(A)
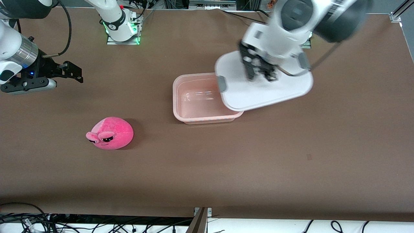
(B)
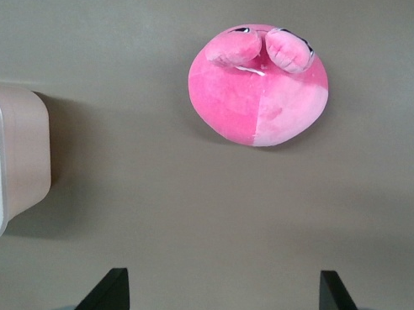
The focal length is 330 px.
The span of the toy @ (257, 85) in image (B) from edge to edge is 0.165 m.
